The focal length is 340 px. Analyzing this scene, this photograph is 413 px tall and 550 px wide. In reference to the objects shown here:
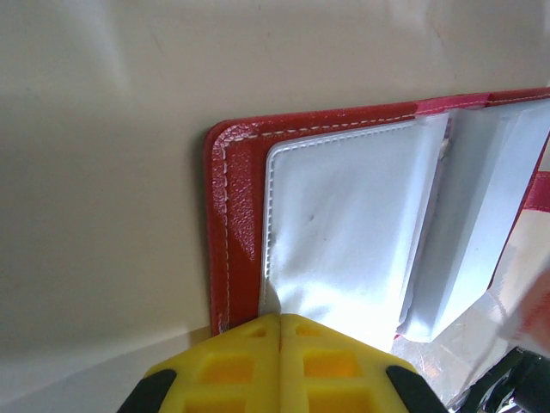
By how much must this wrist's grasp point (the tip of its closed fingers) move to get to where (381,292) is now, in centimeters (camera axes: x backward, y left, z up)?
(-1.7, -3.3, 0.6)

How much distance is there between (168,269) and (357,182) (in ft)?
0.15

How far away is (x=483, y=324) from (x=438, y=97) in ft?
0.65

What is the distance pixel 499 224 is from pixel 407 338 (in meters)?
0.06

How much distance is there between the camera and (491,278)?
0.16 meters

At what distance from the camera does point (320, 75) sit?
71mm

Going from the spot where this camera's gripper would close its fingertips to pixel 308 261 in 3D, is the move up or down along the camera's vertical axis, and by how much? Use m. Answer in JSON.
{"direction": "up", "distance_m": 0.022}

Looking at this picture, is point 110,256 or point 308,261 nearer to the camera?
point 110,256

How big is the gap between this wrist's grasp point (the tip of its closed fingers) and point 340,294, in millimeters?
20

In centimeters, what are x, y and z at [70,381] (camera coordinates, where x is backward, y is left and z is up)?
(-6.6, 4.0, -3.5)

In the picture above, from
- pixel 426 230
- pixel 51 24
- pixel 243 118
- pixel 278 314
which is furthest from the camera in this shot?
pixel 426 230

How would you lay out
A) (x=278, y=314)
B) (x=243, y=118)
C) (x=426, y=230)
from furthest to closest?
(x=426, y=230), (x=278, y=314), (x=243, y=118)

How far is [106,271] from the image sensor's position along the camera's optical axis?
0.06 m

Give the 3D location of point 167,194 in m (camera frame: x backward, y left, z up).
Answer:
(-0.062, 0.020, 0.002)

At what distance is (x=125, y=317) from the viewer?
67mm

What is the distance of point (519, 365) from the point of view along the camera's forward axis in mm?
338

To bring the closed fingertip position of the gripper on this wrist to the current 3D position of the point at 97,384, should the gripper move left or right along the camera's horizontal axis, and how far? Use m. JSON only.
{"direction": "left", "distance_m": 0.039}

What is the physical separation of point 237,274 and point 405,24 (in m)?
0.07

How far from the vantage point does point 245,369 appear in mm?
71

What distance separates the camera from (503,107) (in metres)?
0.10

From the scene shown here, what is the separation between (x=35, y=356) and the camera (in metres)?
0.06

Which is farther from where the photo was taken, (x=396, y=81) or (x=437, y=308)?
(x=437, y=308)

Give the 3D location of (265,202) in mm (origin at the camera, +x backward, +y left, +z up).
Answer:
(-68, 2, 1)

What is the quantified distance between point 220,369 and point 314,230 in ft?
0.12

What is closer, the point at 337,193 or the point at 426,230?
the point at 337,193

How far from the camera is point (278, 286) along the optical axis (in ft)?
0.26

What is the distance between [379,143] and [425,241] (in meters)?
0.06
